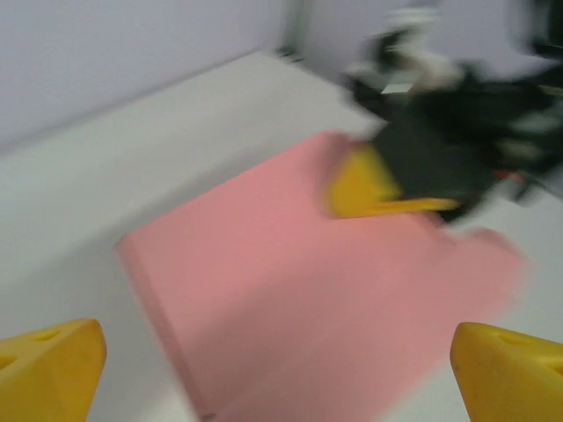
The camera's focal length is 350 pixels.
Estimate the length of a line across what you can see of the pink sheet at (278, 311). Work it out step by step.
Actual size ≈ 16.0 cm
Endpoints: (175, 367), (436, 227)
Apparent size = √((436 − 175)² + (367 − 227)²) = 296 px
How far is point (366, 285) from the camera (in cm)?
18.2
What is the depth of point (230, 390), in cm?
15.0
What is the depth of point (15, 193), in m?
0.381
